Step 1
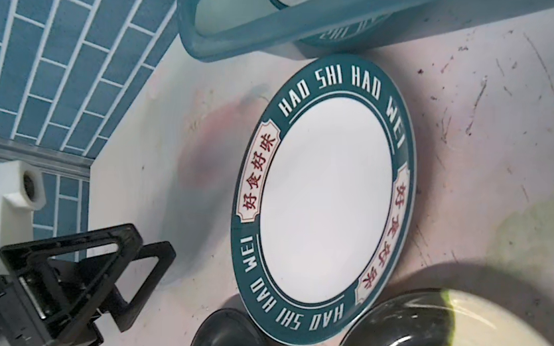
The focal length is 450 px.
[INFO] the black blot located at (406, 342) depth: 224 millimeters
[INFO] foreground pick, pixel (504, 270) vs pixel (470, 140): pixel (504, 270)
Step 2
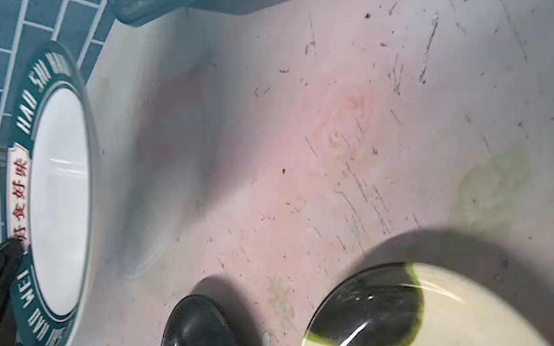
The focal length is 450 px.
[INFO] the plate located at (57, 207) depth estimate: 293 millimeters
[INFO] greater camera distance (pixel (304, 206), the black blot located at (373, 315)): pixel (304, 206)
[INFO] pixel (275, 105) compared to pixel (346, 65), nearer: pixel (346, 65)
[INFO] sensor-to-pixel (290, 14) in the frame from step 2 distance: 303 millimeters
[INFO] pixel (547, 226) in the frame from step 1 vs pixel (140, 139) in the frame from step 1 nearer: pixel (547, 226) in the frame from step 1
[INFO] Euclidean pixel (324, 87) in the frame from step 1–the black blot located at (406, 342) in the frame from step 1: 174 millimeters
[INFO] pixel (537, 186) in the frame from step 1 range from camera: 206 millimeters
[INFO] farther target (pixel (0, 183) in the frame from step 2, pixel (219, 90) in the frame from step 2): pixel (0, 183) in the frame from step 2
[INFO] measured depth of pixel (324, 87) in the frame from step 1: 327 millimeters
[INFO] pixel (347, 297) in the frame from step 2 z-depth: 214 millimeters
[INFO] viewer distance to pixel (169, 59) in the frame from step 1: 620 millimeters
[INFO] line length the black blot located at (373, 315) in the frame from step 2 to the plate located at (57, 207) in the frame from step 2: 212 millimeters
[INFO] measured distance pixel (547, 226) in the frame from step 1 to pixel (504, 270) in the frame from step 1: 25 millimeters
